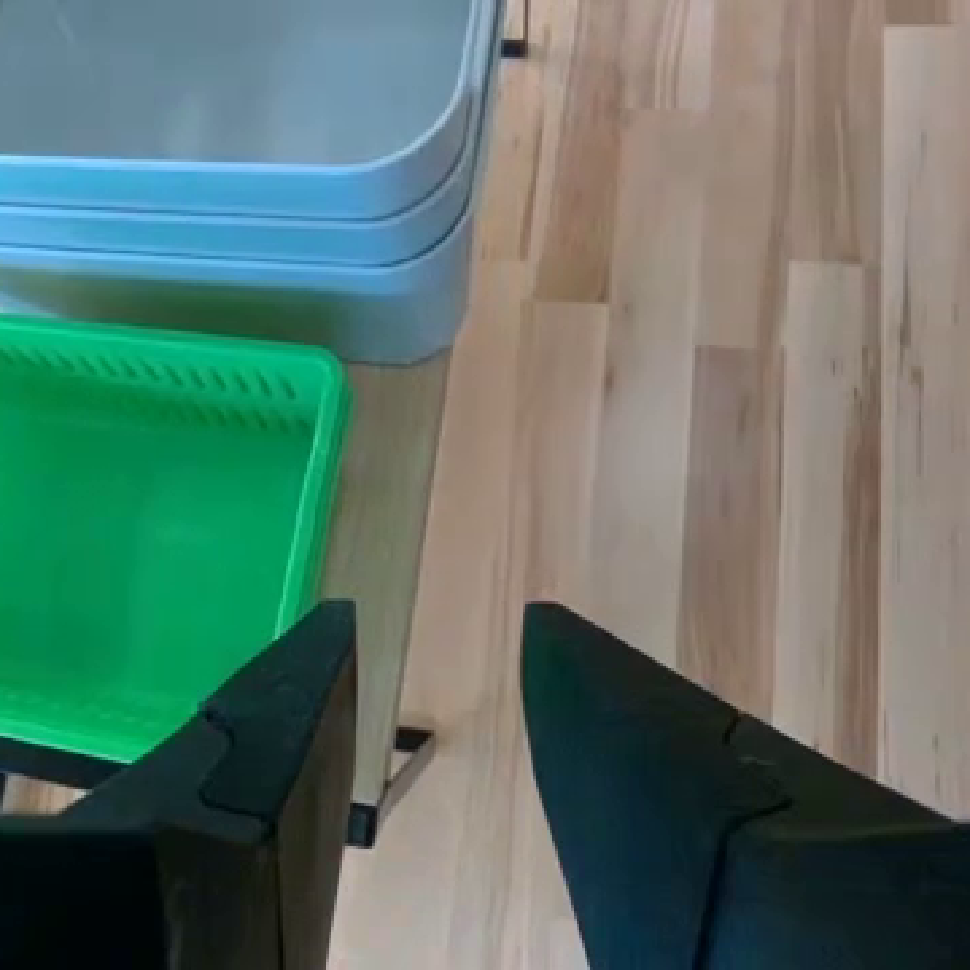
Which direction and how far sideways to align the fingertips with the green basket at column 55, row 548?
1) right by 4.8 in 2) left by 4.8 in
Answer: 2
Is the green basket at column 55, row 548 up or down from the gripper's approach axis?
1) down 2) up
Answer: 1
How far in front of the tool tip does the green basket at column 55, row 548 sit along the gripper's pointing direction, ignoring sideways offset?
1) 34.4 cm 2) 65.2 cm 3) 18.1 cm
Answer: 3
